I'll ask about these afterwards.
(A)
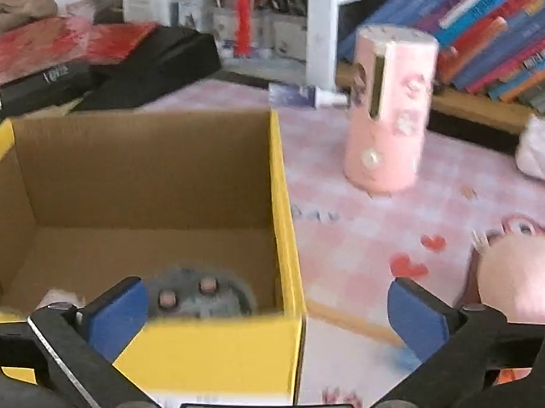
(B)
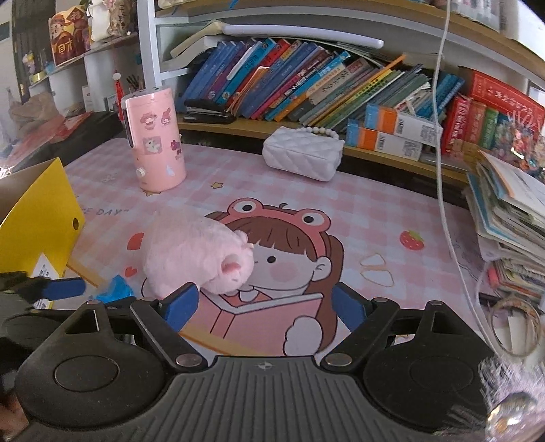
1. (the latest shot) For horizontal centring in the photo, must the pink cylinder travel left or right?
right
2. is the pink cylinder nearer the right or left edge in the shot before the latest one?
right
